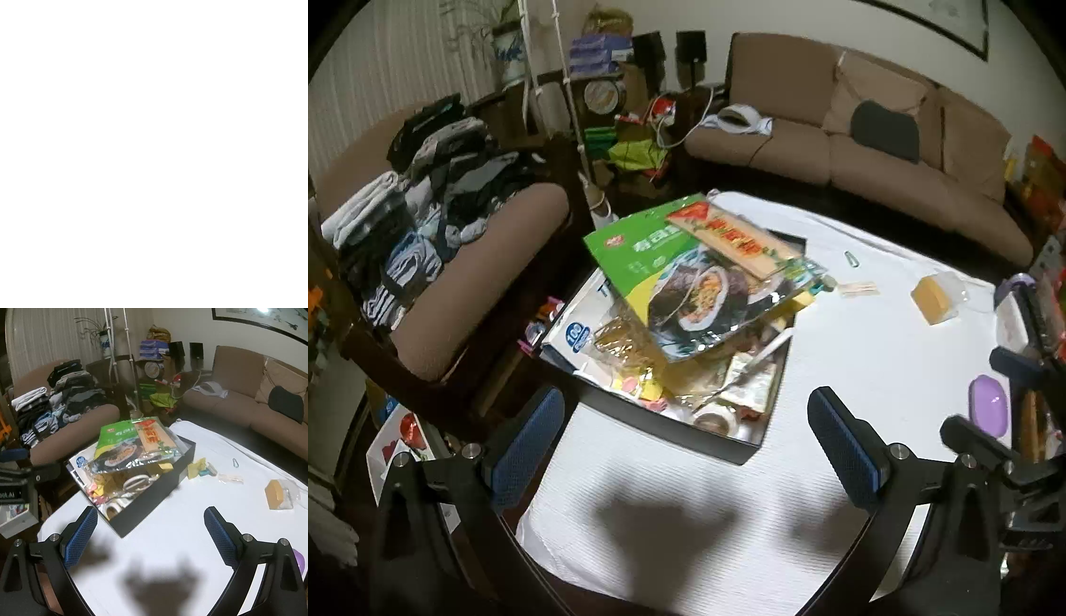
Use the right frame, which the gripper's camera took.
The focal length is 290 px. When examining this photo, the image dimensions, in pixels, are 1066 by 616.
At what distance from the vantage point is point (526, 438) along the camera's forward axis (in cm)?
7.7

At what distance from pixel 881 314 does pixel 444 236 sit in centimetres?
105.7

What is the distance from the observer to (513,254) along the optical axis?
688mm

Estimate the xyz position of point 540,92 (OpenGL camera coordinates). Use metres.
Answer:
(-0.490, 0.729, -0.713)

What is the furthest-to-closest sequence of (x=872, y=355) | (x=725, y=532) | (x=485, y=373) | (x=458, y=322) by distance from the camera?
1. (x=485, y=373)
2. (x=458, y=322)
3. (x=872, y=355)
4. (x=725, y=532)

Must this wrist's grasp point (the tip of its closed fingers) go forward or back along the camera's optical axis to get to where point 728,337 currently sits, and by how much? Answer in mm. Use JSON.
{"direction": "forward", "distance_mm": 150}

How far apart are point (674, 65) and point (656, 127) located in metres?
0.77

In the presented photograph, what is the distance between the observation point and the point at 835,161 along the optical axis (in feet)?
3.17

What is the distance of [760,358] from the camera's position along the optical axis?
298mm

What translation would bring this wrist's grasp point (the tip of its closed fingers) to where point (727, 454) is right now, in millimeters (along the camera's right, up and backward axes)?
(51, -140, -182)

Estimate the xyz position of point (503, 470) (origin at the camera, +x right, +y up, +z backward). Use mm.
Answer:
(-51, -46, -61)

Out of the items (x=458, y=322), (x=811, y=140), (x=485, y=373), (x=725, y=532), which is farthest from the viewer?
(x=811, y=140)

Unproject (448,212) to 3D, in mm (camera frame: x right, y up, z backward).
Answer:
(-688, 274, -618)

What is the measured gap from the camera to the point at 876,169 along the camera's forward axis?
913 mm

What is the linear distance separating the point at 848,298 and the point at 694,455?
393 millimetres

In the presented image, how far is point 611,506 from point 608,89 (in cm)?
183.0

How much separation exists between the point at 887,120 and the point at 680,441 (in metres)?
1.59

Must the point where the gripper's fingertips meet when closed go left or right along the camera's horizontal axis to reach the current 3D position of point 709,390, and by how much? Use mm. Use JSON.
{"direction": "right", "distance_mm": 29}

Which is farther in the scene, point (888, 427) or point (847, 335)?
point (847, 335)

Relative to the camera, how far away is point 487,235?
651 millimetres

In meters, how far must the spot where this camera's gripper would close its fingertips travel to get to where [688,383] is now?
0.23

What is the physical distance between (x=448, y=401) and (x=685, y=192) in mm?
1266

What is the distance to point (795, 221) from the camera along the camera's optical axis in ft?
2.10

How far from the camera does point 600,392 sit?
305mm

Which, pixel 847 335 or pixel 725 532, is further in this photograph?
pixel 847 335

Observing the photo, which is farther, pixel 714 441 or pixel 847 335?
pixel 847 335

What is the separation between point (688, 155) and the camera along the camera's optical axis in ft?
3.82
